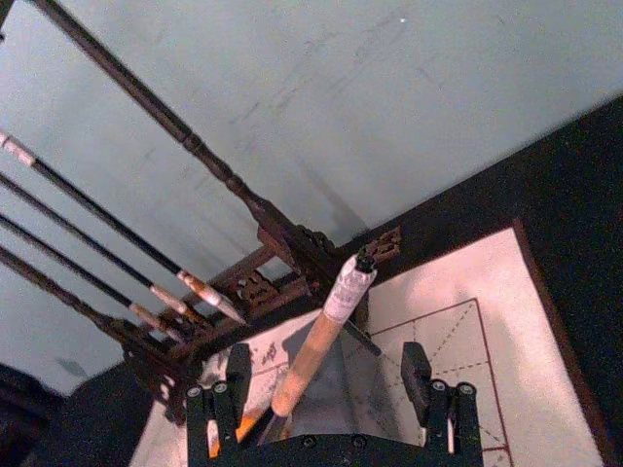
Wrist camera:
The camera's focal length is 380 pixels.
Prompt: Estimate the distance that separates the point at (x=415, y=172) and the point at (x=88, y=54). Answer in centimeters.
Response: 28.9 centimeters.

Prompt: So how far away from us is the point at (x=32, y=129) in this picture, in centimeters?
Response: 41.7 centimeters.

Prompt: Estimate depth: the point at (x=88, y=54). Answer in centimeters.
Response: 23.3 centimeters.

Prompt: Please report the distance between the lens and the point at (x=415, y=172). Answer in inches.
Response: 15.1 inches.

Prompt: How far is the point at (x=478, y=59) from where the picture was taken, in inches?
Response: 12.1 inches.

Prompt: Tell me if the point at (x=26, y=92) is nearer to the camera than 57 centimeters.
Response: Yes.

